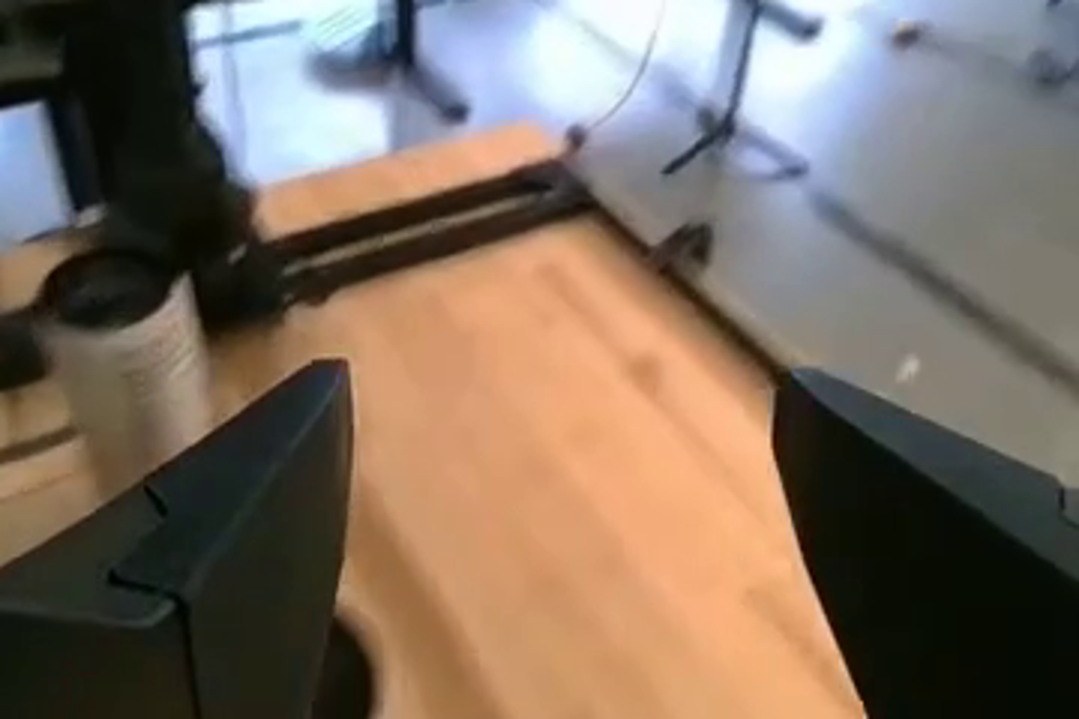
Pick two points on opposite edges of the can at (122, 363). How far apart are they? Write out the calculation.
Physical span ≈ 5.7 cm
Edges: (62, 387), (201, 332)
Apparent span = √((201 - 62)² + (387 - 332)²) = 149 px
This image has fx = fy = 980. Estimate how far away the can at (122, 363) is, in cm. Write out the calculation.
Depth = focal length × physical span / apparent span = 980 × 5.7 / 149 = 37.5 cm
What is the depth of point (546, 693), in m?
0.574
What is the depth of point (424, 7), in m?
3.543
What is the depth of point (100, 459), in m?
0.404
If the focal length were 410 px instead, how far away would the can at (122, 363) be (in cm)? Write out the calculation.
Depth = focal length × physical span / apparent span = 410 × 5.7 / 149 = 15.7 cm
